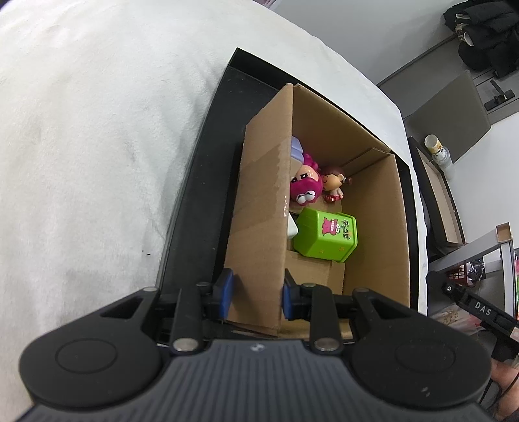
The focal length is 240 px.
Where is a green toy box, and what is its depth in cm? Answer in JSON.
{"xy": [324, 237], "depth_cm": 21.7}
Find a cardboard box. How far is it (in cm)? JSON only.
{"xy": [259, 201], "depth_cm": 16.3}
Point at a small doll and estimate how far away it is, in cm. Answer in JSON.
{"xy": [334, 185], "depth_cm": 27.0}
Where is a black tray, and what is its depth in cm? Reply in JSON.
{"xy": [195, 195], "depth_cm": 21.5}
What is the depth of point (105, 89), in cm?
19.3
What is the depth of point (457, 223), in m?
0.76
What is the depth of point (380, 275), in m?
0.22
